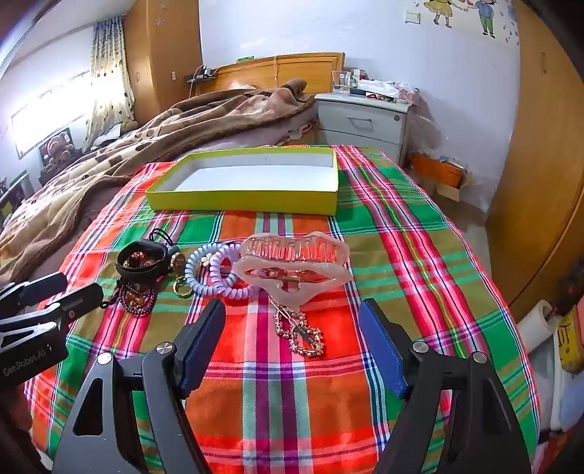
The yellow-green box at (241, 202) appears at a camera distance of 27 cm.
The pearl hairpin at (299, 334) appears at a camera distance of 16 cm.
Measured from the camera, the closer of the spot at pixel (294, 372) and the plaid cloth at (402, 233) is the spot at pixel (294, 372).
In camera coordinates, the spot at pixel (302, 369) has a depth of 14 cm.
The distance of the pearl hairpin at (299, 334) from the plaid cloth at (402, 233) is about 16 cm.
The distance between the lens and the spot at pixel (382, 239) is 23 cm.
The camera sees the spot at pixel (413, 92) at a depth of 79 cm.
